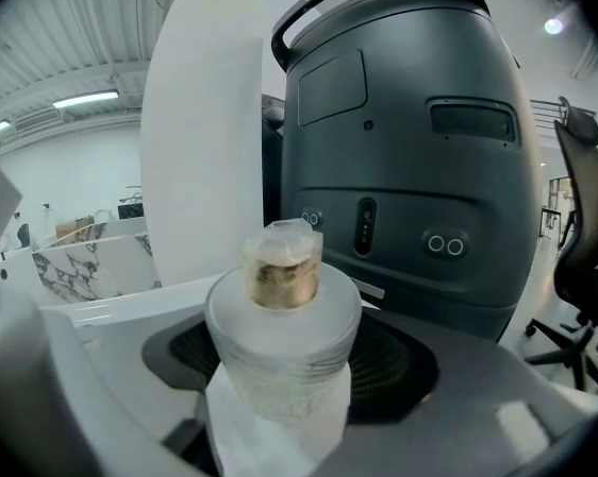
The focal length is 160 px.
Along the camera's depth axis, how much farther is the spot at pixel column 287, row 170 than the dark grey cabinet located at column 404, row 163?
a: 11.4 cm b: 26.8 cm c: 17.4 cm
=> c
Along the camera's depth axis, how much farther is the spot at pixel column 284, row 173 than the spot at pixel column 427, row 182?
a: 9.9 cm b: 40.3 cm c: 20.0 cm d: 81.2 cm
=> c
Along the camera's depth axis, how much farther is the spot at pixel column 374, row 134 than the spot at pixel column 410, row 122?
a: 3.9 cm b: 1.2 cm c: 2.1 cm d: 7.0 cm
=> a
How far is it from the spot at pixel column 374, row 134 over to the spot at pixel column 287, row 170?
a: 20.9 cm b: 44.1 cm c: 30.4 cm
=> a
